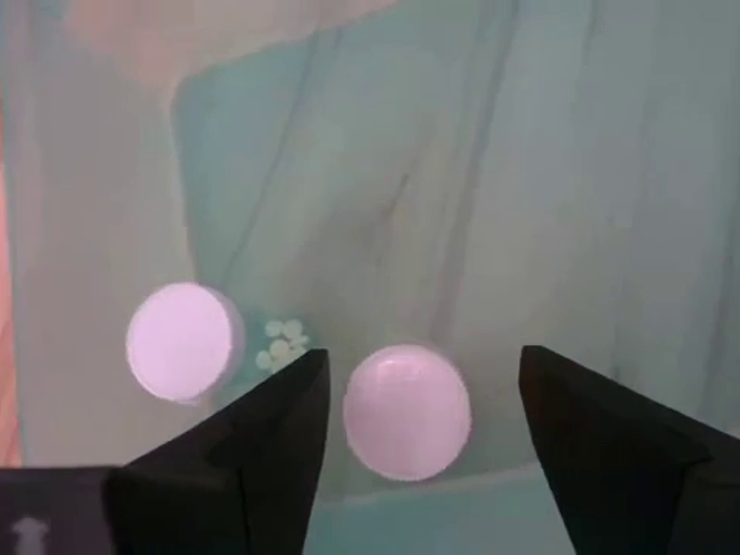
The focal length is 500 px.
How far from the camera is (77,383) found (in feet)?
0.615

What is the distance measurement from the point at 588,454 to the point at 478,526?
0.088 metres

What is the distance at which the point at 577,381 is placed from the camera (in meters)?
0.083

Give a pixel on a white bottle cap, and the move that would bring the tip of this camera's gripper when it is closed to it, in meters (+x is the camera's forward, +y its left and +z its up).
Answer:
(407, 409), offset (-0.016, 0.004, -0.004)

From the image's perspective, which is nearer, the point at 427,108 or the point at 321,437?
the point at 321,437

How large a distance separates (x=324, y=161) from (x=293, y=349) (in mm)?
67

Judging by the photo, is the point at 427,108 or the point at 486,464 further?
the point at 427,108

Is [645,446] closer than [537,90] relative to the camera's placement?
Yes

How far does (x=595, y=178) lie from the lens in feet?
0.517

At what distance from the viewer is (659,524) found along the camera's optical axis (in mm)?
60

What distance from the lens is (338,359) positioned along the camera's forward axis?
167 mm

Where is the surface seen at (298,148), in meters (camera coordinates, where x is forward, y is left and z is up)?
(0.182, 0.026, 0.047)

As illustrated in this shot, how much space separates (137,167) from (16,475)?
18.2cm

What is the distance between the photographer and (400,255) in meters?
0.168

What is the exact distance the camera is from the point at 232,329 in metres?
0.110

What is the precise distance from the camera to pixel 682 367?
5.64 inches

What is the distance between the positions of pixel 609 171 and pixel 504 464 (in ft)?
0.318

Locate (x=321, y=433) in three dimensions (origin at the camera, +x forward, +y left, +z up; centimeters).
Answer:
(9.5, 0.9, -3.0)
